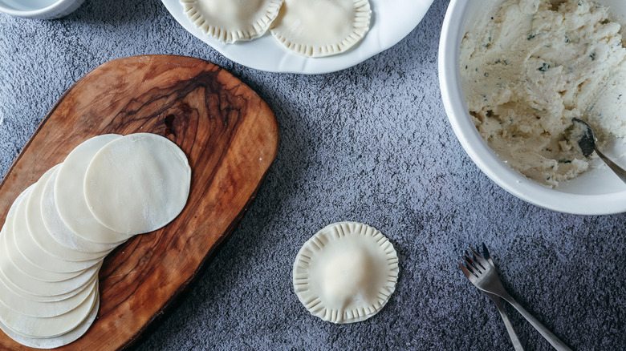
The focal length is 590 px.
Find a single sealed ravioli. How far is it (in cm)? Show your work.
Position in the image: (346, 272)
Edge pixels: (298, 298), (392, 246)
Apparent size = √((392 − 298)² + (298 − 246)²) = 107 px
Real size ≈ 9.0 cm
Depth = focal length × real size / apparent size = 590 × 9.0 / 107 = 49.6 cm
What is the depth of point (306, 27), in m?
0.47
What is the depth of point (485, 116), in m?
0.42
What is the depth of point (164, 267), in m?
0.48
